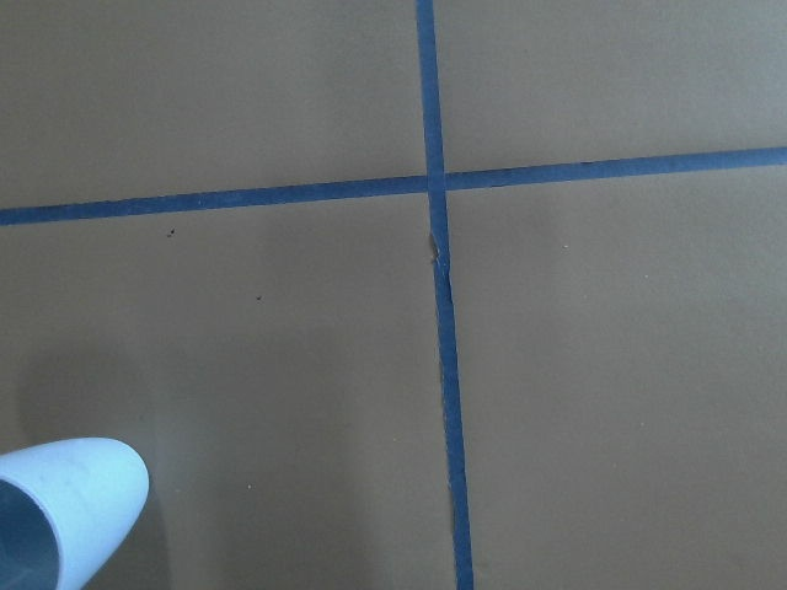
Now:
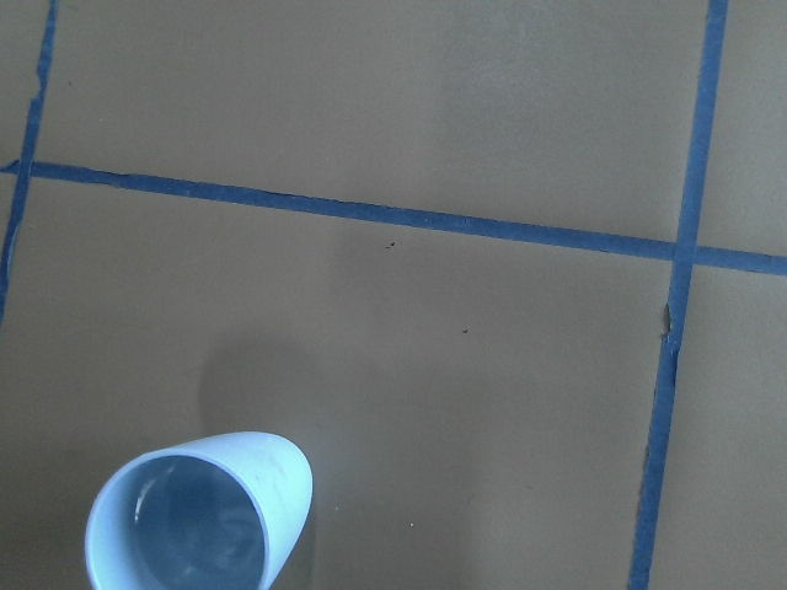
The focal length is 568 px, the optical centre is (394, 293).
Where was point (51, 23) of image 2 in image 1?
out of view
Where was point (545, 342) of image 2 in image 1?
[332, 291]
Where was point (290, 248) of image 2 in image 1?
[75, 257]
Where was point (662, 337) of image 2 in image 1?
[433, 262]
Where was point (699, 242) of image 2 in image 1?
[446, 170]
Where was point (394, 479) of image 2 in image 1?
[224, 450]
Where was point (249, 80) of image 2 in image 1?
out of view
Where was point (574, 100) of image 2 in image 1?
[310, 60]
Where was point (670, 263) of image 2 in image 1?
[426, 195]
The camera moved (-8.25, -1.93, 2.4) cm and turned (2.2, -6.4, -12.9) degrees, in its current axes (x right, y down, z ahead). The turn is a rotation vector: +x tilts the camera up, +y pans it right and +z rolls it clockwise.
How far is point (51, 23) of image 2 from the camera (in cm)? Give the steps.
Match in image 1: out of view, so can't triangulate
Depth ≈ 36.5 cm
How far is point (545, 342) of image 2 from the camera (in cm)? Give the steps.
Match in image 1: (332, 291)
Lens distortion: small
With the camera's turn undone = (332, 291) rotated by (-2.2, 6.4, 12.9) degrees = (395, 306)
Disparity in x = 395 − 545 = -150 px
Pixels from centre = 395 − 394 = 1 px
Depth = (focal length × move right − pixels from centre × move ahead) ÷ disparity = (568 × (-8.25) − 1 × 2.4) ÷ (-150) = (-4686 − 2.4) ÷ (-150) = -4688.4 ÷ (-150) = 31.3 cm
